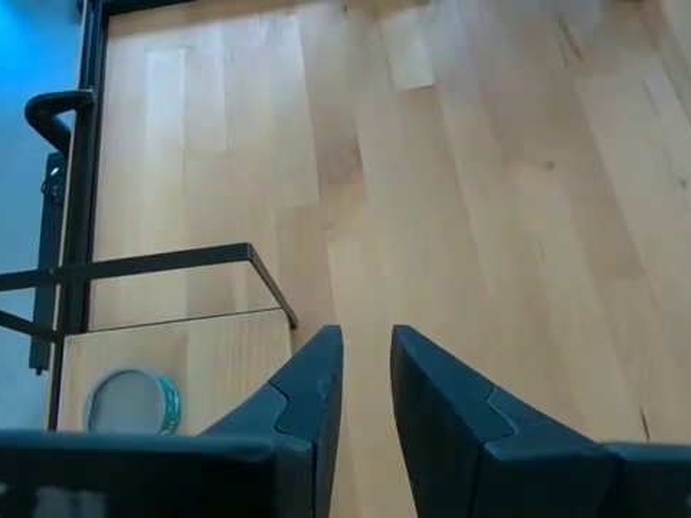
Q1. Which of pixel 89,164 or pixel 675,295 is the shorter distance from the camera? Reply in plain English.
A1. Between pixel 89,164 and pixel 675,295, the lens is nearest to pixel 675,295.

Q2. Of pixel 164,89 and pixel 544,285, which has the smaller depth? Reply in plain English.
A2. Of pixel 164,89 and pixel 544,285, the lower depth value goes to pixel 544,285.

